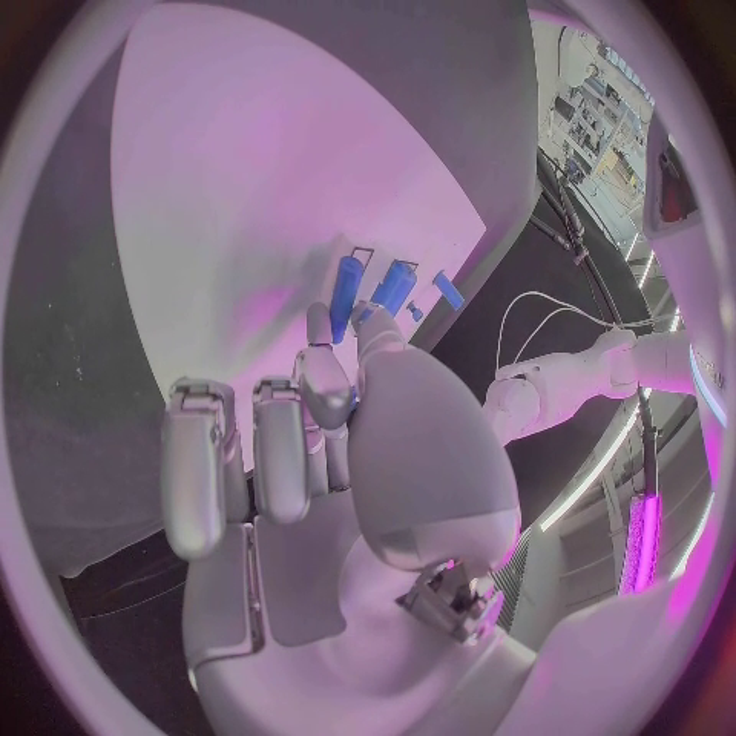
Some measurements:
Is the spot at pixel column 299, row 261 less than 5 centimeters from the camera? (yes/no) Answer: no
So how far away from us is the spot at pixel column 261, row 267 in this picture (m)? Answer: 0.094 meters
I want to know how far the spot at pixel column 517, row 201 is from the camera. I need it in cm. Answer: 28.4 centimeters
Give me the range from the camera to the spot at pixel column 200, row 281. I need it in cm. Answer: 7.4 centimeters
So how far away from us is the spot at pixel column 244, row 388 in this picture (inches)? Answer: 5.9 inches
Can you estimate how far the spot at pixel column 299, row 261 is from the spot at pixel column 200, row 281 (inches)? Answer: 2.1 inches
